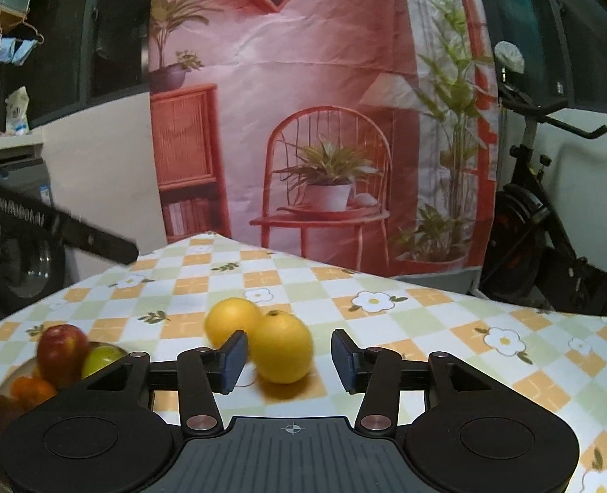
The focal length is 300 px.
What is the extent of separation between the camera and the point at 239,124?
78.8 centimetres

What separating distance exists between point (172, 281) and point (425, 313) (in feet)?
1.227

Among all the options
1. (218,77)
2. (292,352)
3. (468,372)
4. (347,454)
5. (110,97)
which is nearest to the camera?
(347,454)

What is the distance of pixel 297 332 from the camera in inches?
9.07

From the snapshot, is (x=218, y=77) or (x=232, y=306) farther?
(x=218, y=77)

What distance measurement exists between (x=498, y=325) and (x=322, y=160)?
69.4 centimetres

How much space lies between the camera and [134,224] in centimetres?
109.1

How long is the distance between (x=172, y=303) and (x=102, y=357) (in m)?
0.176

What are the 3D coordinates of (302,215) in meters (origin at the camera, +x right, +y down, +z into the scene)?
(-0.003, -0.097, 0.913)

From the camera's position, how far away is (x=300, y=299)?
381 millimetres

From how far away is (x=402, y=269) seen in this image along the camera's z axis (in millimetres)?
1042

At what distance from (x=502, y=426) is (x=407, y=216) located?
994 mm

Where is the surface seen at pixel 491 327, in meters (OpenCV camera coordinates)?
(0.227, 0.092, 0.294)

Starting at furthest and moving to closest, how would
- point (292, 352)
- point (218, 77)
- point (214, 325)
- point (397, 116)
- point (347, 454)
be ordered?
point (397, 116) → point (218, 77) → point (214, 325) → point (292, 352) → point (347, 454)

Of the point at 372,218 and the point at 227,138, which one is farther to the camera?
the point at 372,218

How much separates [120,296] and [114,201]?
0.871m

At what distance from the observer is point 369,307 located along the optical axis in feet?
1.175

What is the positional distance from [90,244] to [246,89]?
76.5 cm

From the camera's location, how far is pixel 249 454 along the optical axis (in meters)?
0.045

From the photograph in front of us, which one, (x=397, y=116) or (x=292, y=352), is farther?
(x=397, y=116)

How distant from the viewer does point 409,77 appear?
2.677ft

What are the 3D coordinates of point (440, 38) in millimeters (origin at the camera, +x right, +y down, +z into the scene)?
(491, -748, 777)

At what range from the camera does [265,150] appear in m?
0.827
